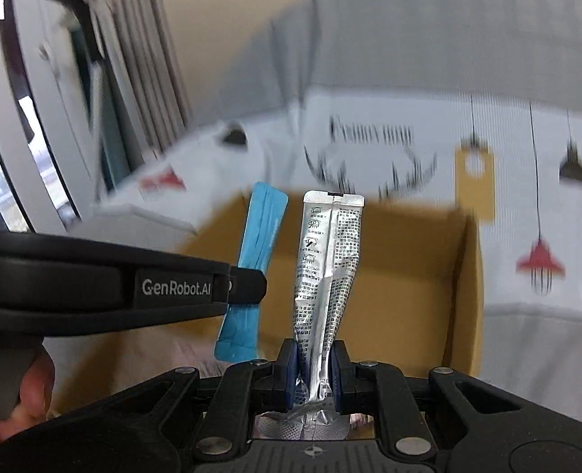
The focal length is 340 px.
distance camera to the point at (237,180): 45.9 centimeters
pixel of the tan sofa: Not in view
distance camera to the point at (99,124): 63.1 centimeters
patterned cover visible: Yes
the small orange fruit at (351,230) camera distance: Not found
